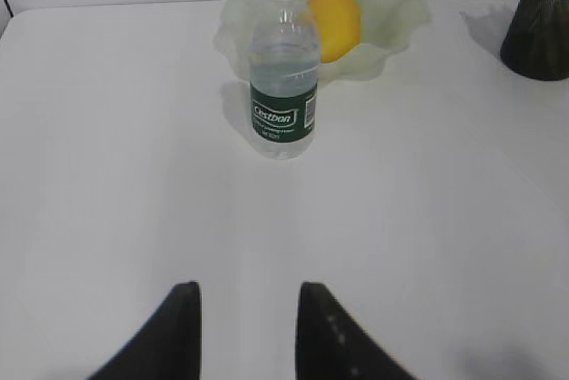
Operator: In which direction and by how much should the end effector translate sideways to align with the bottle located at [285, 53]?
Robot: 1.3 in to the right, approximately.
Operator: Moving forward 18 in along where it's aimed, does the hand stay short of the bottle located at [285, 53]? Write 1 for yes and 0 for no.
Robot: 0
